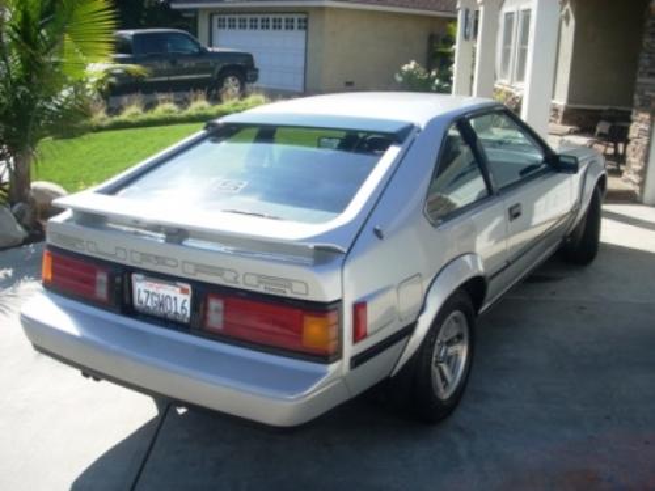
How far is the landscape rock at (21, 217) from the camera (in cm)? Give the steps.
Opposite edges: (13, 204), (30, 229)
Real size: about 29.2 cm
Apparent size = sqrt((30 - 13)^2 + (229 - 204)^2) = 30 px
Focal length: about 730 px
Depth = focal length * real size / apparent size = 730 * 29.2 / 30 = 710.5 cm
